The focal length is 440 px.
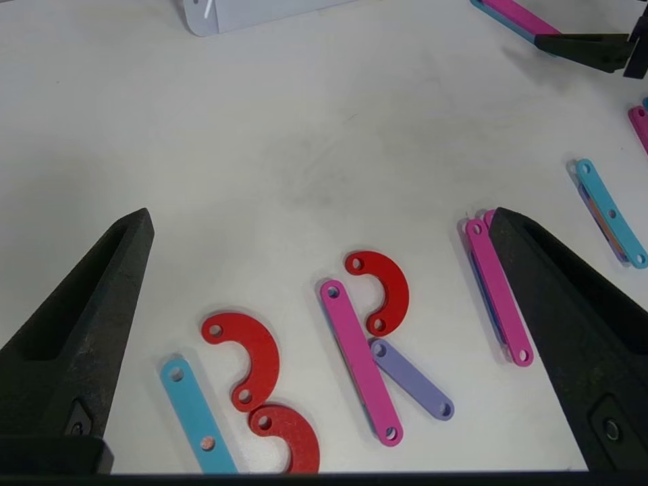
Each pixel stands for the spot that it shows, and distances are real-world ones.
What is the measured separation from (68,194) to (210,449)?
0.203 meters

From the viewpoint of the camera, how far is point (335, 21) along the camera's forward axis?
1.312 ft

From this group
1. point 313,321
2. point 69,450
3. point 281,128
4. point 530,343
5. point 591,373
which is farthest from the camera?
point 530,343

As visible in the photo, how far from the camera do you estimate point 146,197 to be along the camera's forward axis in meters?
0.313

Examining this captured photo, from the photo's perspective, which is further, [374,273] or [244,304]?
[374,273]

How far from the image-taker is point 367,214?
1.206 feet

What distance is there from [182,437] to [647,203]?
498mm

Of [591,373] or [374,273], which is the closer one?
[591,373]

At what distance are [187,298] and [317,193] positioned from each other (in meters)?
0.132

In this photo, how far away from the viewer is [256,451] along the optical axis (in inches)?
11.93

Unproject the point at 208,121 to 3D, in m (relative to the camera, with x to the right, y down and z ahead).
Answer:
(-0.092, -0.097, 0.340)

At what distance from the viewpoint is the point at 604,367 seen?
85 mm

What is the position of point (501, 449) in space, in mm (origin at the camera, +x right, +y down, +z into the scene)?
(143, 168, 366)

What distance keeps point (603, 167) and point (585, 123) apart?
49 millimetres

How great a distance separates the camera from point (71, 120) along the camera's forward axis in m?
0.307

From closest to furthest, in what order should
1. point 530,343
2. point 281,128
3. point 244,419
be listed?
point 244,419 < point 281,128 < point 530,343

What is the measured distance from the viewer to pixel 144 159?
1.042ft

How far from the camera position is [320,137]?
1.210ft

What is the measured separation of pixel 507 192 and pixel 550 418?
0.659ft

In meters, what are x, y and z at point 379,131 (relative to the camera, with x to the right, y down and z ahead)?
(0.048, -0.099, 0.389)

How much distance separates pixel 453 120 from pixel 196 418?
1.105ft

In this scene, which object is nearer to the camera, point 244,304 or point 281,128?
point 244,304

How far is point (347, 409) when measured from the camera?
0.330 metres
